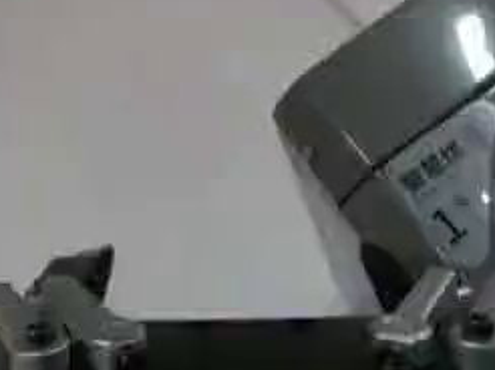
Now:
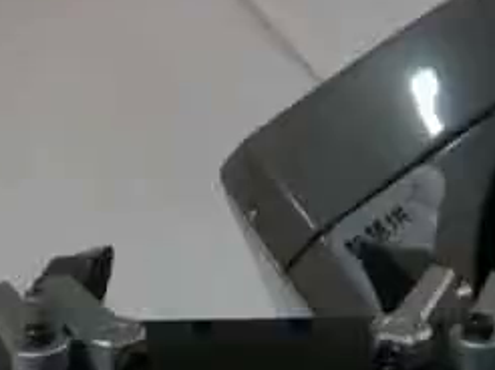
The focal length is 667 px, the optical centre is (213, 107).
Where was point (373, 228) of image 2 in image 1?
[428, 161]
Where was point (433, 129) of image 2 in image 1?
[486, 65]
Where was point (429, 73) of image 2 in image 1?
[481, 9]
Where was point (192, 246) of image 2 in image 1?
[237, 192]
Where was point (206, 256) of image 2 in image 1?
[251, 202]
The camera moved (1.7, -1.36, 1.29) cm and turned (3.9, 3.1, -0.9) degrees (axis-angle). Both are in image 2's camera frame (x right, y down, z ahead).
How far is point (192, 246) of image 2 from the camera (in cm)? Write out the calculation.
In image 1: (237, 192)
Lens distortion: small
Without the rotation = (237, 192) rotated by (-3.9, -3.1, 0.9) degrees = (199, 239)
Parallax in x = 199 - 192 = 7 px, too small to triangulate
Depth by eye ~ 143.4 cm
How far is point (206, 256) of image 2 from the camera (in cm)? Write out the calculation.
In image 1: (251, 202)
Lens distortion: small
Without the rotation = (251, 202) rotated by (-3.9, -3.1, 0.9) degrees = (213, 249)
Parallax in x = 213 - 206 = 7 px, too small to triangulate
Depth by eye ~ 141.5 cm
